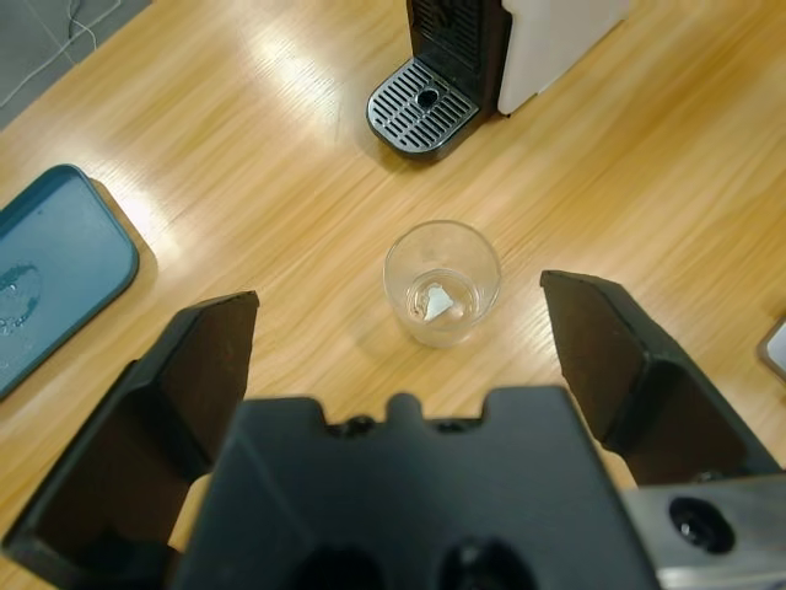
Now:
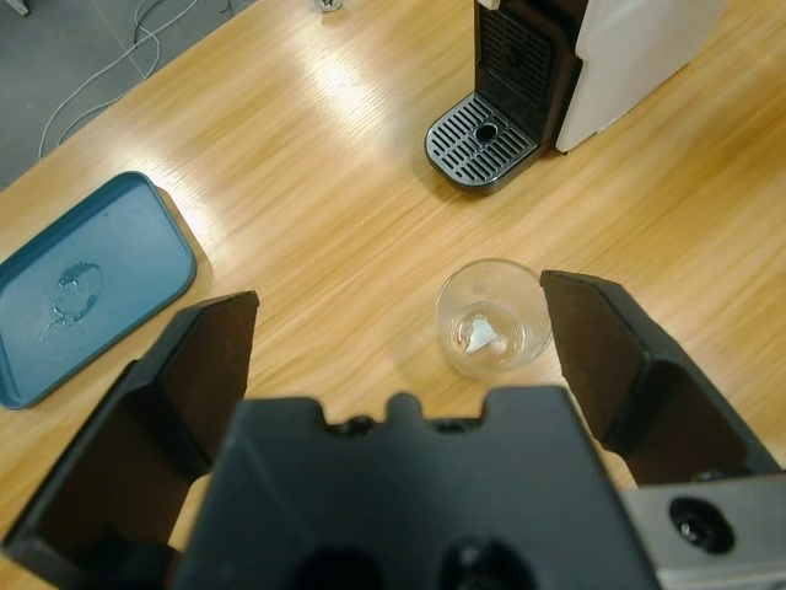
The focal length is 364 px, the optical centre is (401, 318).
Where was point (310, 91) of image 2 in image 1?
[247, 65]
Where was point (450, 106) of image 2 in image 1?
[389, 73]
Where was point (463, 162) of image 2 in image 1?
[407, 130]
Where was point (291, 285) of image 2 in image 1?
[241, 269]
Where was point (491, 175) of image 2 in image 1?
[436, 140]
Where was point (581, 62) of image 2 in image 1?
[510, 15]
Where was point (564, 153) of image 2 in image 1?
[507, 115]
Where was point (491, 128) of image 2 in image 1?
[432, 93]
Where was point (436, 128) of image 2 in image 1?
[377, 96]
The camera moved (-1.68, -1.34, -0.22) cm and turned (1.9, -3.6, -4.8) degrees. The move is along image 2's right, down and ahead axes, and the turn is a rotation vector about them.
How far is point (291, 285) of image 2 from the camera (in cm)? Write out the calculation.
Match in image 1: (241, 269)
Lens distortion: small
Corrected for the turn = (241, 269) rotated by (-1.9, 3.6, 4.8) degrees = (272, 270)
Disparity in x = 272 - 291 = -19 px
Pixels from centre = 272 - 401 = -129 px
Depth = (focal length · move right - pixels from centre · move ahead) / disparity = (364 · (-1.68) - (-129) · (-0.22)) / (-19) = (-611.52 - 28.38) / (-19) = -639.9 / (-19) = 33.7 cm
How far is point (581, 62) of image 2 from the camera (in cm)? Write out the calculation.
Match in image 1: (510, 15)
Lens distortion: small
Corrected for the turn = (510, 15) rotated by (-1.9, 3.6, 4.8) degrees = (557, 39)
Disparity in x = 557 - 581 = -24 px
Pixels from centre = 557 - 401 = 156 px
Depth = (focal length · move right - pixels from centre · move ahead) / disparity = (364 · (-1.68) - 156 · (-0.22)) / (-24) = (-611.52 - (-34.32)) / (-24) = -577.2 / (-24) = 24.1 cm
